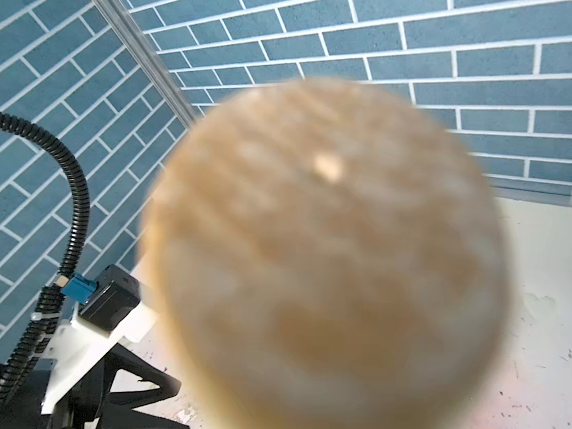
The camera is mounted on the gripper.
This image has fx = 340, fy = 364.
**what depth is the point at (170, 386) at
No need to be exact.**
29 centimetres

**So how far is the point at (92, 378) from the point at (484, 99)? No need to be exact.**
52 centimetres

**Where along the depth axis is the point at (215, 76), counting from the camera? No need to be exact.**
73 centimetres

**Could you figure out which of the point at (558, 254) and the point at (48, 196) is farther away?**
The point at (48, 196)

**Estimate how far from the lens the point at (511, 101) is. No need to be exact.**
43 centimetres

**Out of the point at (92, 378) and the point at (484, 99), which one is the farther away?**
The point at (484, 99)

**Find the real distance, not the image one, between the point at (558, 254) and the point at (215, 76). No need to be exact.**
67 centimetres

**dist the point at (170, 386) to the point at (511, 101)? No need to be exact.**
50 centimetres

